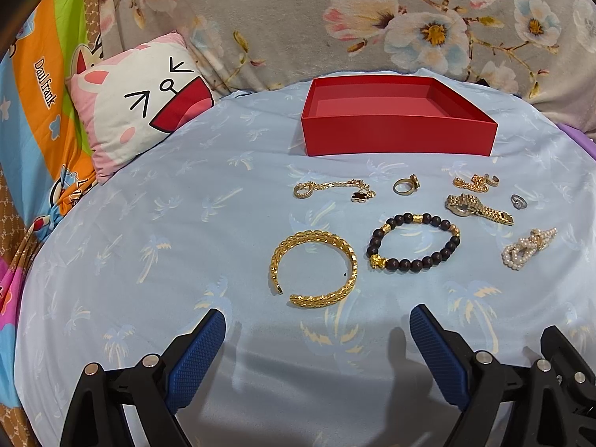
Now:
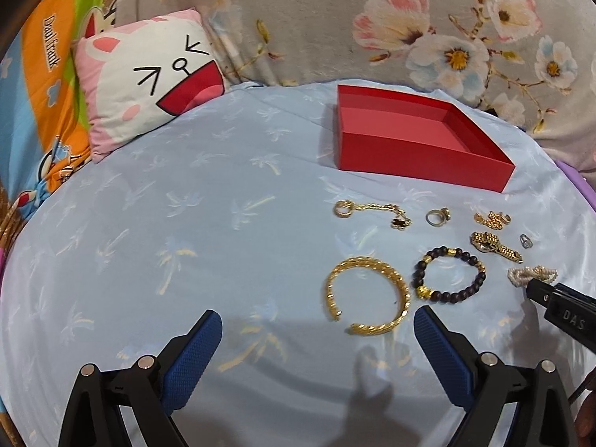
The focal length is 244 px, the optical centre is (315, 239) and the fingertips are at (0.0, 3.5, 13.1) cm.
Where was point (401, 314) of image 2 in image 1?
[347, 284]
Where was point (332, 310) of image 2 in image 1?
[276, 284]
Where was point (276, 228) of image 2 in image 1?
[238, 215]
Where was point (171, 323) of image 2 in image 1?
[146, 305]
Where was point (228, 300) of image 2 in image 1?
[190, 282]
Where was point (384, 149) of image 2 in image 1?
[346, 127]
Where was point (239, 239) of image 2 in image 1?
[206, 229]
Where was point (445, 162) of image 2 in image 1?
[418, 131]
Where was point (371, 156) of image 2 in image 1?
[335, 137]
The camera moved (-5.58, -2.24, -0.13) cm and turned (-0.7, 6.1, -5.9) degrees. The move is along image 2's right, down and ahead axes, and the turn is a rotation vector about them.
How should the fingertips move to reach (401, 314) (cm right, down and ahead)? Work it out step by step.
Match in image 1: (347, 284)
Lens distortion: too large to triangulate
Estimated depth ≈ 15.1 cm
Right of the camera ≈ 5.8 cm
Down from the camera ≈ 5.0 cm
From the fingertips = (right, down, depth) - fingertips = (5.8, 5.0, 15.1) - (0.0, 3.5, 13.1) = (5.8, 1.5, 2.0) cm
Between the fingers? no
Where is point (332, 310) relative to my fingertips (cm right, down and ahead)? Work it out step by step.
Match in image 1: (276, 284)
Lens distortion: small
Without the rotation = (276, 284) rotated by (0.7, -6.1, 5.9) degrees = (245, 276)
Shift in x = 245 - 332 = -87 px
Pixels from centre = 245 - 315 = -70 px
Depth = (focal length · move right - pixels from centre · move ahead) / shift = (244 · (-5.58) - (-70) · (-0.13)) / (-87) = (-1361.52 - 9.1) / (-87) = -1370.62 / (-87) = 15.8 cm
Right of the camera = (x - centre x) · depth / focal length = (332 - 315) · 15.8 / 244 = 1.1 cm
Down from the camera = (y - centre y) · depth / focal length = (310 - 239) · 15.8 / 244 = 4.6 cm
From the fingertips = (right, down, depth) - fingertips = (1.1, 4.6, 15.8) - (0.0, 3.5, 13.1) = (1.1, 1.1, 2.7) cm
Between the fingers? no
